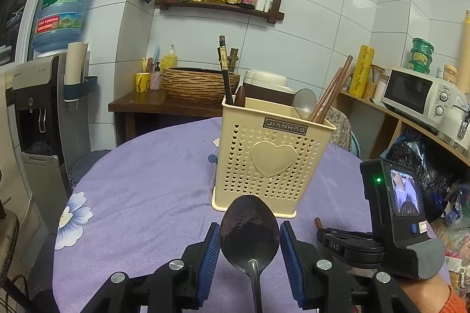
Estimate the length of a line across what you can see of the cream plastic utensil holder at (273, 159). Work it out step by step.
Real span ≈ 12.9 cm
Opposite edges: (218, 152), (318, 163)
Apparent span = √((318 − 218)² + (163 − 152)²) = 101 px
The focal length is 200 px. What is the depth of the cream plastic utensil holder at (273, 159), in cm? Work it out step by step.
Distance from the camera = focal length × real span / apparent span = 200 × 12.9 / 101 = 25.5 cm
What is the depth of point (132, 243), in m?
0.200
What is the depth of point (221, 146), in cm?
23.5
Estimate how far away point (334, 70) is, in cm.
116.6
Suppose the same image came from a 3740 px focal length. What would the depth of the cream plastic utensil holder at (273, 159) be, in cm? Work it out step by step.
Distance from the camera = focal length × real span / apparent span = 3740 × 12.9 / 101 = 477.7 cm
